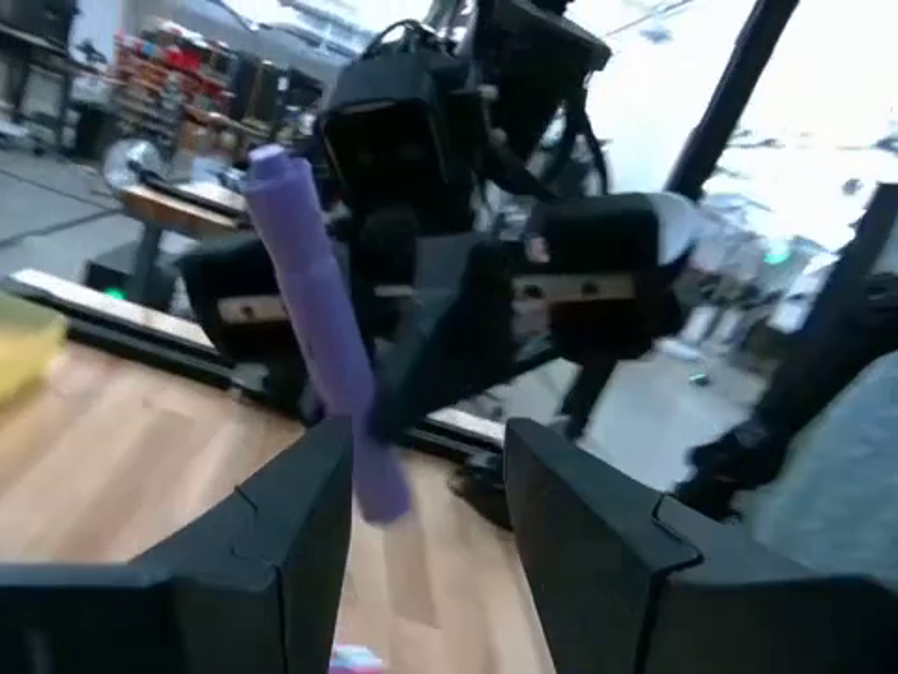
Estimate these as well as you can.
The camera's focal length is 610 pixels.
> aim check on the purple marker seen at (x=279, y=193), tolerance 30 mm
Nope
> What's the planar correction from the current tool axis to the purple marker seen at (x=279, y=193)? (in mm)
left 39, then up 37
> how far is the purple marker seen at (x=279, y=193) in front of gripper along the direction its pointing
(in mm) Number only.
72
